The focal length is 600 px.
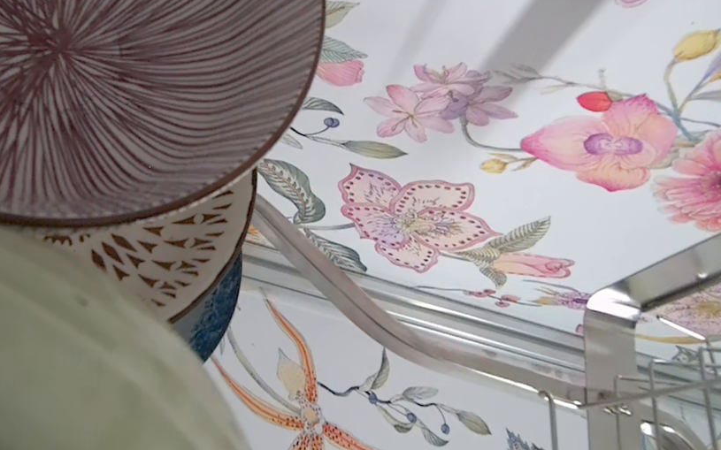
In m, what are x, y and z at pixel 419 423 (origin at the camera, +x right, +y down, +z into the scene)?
(0.054, 0.192, 0.671)

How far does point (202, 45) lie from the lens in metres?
0.14

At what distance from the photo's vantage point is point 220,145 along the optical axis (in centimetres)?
12.5

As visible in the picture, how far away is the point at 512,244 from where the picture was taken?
0.58 metres

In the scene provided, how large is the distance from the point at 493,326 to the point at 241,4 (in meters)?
0.62

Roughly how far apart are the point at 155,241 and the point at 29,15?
74mm

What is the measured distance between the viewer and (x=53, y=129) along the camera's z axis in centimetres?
13.5

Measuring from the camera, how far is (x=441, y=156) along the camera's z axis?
1.558ft

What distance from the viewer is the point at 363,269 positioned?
673 millimetres

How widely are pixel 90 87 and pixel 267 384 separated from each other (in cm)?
52.3

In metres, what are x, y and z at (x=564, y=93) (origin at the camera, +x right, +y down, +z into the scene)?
(0.125, -0.081, 0.400)

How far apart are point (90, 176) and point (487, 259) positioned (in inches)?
20.27

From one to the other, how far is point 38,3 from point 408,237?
47.9 centimetres

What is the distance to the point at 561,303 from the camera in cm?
67.2

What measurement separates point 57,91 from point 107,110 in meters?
0.01

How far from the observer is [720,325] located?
66.1cm

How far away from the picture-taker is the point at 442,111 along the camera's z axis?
16.92 inches

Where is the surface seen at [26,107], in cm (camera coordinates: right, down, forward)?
(-8.4, -2.7, 13.4)
